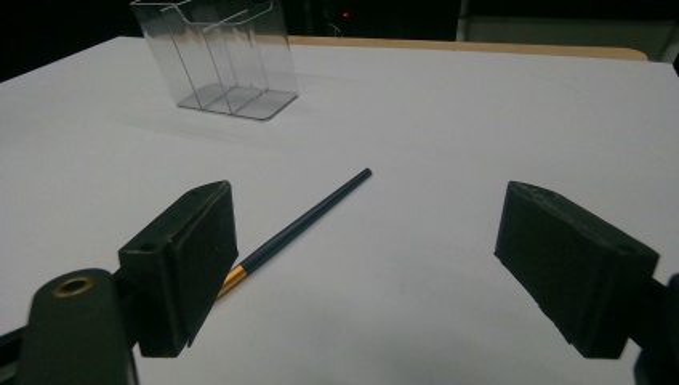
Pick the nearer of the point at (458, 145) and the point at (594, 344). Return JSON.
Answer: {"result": "point at (594, 344)"}
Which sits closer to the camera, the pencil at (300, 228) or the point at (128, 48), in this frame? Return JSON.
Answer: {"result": "pencil at (300, 228)"}
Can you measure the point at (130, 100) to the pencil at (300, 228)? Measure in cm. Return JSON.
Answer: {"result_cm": 32.0}
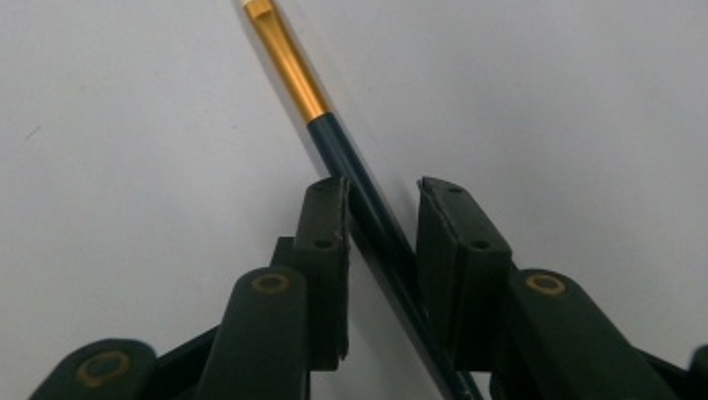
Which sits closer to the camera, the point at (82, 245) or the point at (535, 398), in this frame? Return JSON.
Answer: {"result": "point at (535, 398)"}
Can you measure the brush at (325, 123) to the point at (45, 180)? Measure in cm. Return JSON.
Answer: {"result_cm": 7.4}
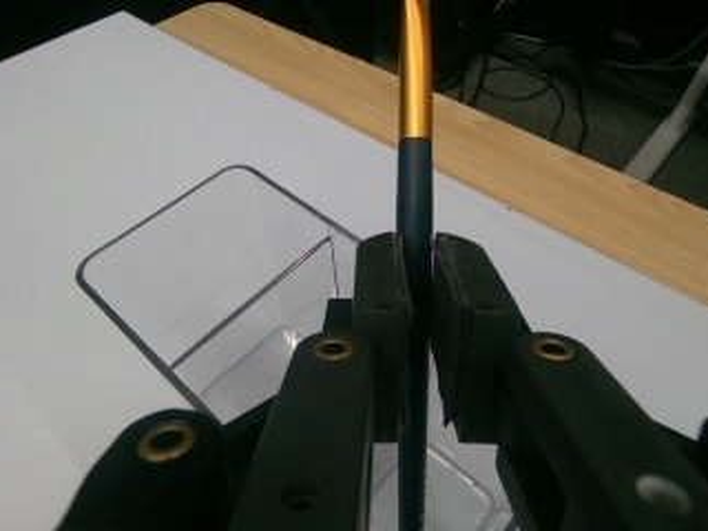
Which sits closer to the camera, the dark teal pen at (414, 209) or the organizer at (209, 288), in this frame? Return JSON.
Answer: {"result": "dark teal pen"}
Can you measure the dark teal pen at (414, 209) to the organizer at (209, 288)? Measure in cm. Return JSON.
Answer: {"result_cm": 10.8}
